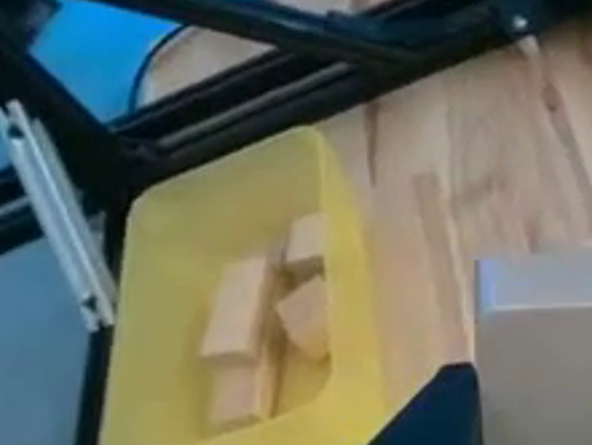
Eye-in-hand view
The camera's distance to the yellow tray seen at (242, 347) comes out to 19.0 in.
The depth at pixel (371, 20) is 23.0 in.
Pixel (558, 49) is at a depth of 21.4 in.
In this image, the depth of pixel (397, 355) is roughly 18.3 in.
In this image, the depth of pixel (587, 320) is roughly 3.6 in.
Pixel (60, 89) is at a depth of 24.3 in.
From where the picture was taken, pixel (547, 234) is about 18.2 in away.
